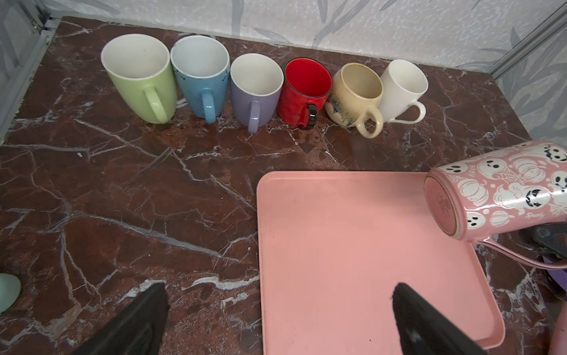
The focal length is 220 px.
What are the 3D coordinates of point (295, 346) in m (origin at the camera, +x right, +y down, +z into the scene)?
(0.015, 0.202, 0.293)

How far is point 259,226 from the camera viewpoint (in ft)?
1.094

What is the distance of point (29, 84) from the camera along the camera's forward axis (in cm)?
35.3

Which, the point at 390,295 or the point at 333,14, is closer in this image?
the point at 390,295

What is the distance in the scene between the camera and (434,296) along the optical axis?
361mm

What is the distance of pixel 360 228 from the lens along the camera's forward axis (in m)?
0.379

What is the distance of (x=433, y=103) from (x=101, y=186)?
0.713 m

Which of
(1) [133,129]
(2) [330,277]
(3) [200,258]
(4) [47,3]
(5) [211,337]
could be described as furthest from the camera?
(4) [47,3]

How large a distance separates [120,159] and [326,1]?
0.513 metres

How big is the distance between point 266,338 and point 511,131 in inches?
29.91

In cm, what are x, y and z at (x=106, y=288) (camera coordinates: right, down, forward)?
(-21.7, 12.6, 27.6)

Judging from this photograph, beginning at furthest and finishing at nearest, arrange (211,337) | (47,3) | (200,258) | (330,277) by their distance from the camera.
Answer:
(47,3) > (330,277) > (200,258) > (211,337)

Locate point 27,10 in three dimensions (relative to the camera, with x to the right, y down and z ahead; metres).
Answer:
(-0.488, -0.298, 0.410)

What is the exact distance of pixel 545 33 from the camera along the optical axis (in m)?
0.590

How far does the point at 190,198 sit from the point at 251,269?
13.4cm

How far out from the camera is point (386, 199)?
41.3 centimetres

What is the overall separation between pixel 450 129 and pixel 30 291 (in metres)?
0.784

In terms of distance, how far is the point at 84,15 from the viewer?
45.1 centimetres

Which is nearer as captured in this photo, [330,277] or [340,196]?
[330,277]

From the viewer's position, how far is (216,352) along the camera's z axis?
10.85 inches

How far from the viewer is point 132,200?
32.0 centimetres

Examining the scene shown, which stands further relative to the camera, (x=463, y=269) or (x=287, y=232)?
(x=463, y=269)

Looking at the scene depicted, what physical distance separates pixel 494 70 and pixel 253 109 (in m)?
0.836
